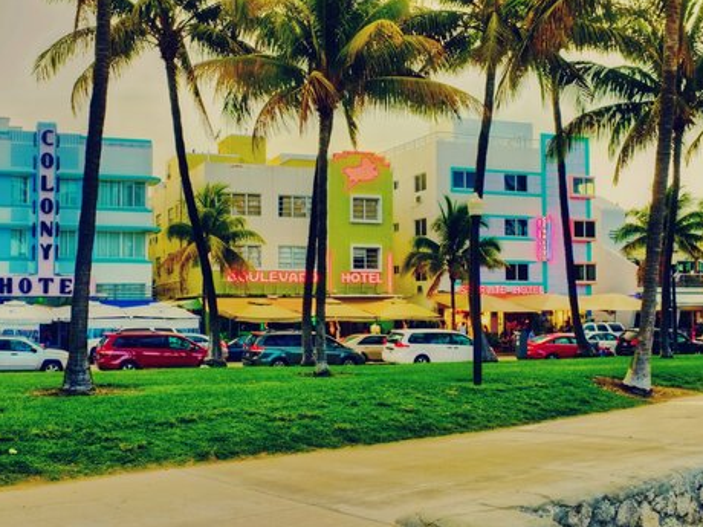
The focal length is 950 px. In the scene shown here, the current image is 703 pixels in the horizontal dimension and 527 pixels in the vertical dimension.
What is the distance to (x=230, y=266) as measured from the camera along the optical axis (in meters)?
45.2

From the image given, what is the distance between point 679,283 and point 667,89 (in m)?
45.7

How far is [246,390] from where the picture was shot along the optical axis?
16.8 meters

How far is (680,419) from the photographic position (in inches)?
640

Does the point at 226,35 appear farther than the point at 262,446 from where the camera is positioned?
Yes

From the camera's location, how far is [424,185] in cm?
5849

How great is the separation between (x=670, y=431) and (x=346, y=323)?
40161 millimetres

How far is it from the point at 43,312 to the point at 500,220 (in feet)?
96.7

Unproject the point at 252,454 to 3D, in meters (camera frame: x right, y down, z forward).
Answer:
(-1.28, 2.47, 12.25)

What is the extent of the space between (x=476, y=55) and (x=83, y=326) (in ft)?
52.8

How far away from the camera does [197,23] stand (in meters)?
28.4

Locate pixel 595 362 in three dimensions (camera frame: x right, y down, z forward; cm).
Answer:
(684, 279, 2701)

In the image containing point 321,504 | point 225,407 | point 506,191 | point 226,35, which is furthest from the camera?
point 506,191

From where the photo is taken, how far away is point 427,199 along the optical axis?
57734mm

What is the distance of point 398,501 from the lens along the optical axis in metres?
9.12

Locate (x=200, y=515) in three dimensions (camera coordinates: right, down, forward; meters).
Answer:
(-1.35, 2.27, 8.49)

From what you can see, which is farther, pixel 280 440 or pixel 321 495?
pixel 280 440

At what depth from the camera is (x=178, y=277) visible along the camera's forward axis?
5492 centimetres

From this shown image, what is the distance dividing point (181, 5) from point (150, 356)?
39.8ft

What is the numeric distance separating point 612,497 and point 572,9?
14.0 meters

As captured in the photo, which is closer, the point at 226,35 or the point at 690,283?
the point at 226,35

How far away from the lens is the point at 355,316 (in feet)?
157

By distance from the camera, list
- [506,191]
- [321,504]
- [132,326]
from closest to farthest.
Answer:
[321,504]
[132,326]
[506,191]
